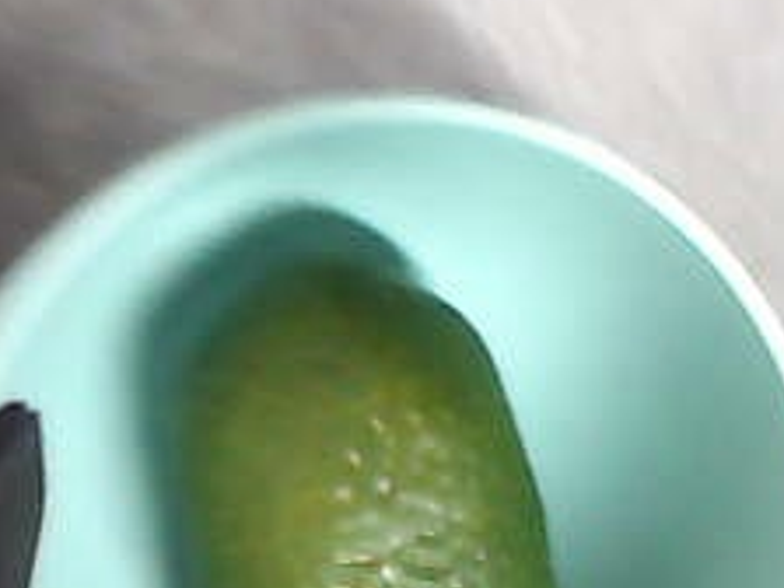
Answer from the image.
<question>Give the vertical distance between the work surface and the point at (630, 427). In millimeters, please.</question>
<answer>Around 26 mm.</answer>
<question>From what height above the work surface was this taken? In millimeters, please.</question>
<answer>Around 254 mm.</answer>
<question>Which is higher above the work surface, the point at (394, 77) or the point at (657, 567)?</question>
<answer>The point at (657, 567).</answer>
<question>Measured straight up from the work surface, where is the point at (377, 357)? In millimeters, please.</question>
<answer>Around 43 mm.</answer>
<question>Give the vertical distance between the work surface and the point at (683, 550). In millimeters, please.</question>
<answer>Around 34 mm.</answer>
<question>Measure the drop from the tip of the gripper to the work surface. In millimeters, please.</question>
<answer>Around 133 mm.</answer>
